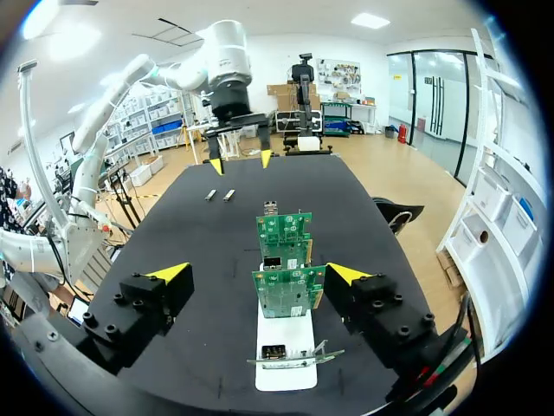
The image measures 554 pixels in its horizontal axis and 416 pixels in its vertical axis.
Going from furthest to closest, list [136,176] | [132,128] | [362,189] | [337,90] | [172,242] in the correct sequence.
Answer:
1. [132,128]
2. [337,90]
3. [136,176]
4. [362,189]
5. [172,242]

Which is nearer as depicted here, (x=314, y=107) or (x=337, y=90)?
(x=314, y=107)

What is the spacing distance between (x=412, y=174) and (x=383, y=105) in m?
2.515

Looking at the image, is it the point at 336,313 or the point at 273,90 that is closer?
the point at 336,313

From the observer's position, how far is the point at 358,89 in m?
3.172

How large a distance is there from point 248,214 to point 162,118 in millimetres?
4678

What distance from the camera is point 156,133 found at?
3764mm

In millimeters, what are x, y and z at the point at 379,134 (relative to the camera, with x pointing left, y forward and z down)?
(-2738, 3564, -1626)

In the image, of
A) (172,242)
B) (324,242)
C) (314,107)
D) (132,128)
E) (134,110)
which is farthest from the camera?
(132,128)

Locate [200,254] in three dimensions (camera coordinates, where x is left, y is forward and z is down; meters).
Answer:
(0.137, 0.357, 0.109)

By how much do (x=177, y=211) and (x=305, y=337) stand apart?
0.457 m

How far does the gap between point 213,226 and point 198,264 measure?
0.115 meters

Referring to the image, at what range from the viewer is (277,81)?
10.264 feet

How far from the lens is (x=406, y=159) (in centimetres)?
235.3

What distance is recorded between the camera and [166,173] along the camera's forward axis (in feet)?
9.243

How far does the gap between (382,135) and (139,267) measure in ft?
15.514

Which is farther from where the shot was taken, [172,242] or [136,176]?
[136,176]

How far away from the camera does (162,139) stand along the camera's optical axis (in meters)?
4.027

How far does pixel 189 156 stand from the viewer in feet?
11.017

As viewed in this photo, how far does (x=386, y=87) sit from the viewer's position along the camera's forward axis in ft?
9.921

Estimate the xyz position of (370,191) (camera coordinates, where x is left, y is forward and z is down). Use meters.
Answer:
(-1.134, 1.741, -0.112)

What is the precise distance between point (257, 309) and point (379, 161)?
2834 mm

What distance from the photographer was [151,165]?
2.822 m
